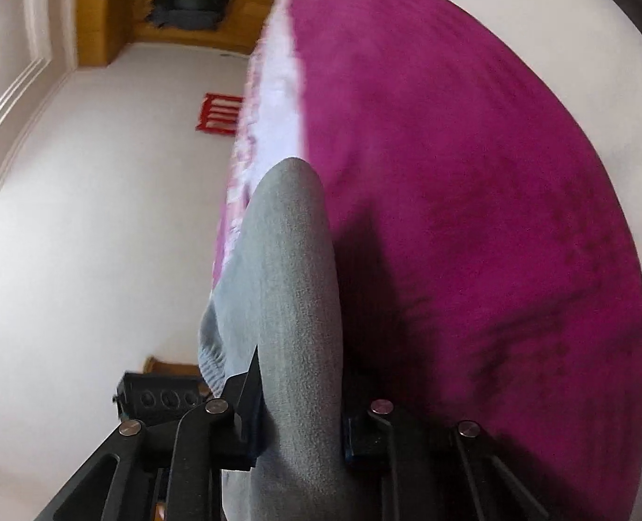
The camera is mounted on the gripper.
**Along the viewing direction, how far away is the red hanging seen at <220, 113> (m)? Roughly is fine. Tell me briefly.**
1.94m, roughly.

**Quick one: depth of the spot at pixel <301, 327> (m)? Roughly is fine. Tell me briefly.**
That's 0.09m.

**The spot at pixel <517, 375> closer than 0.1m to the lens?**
yes

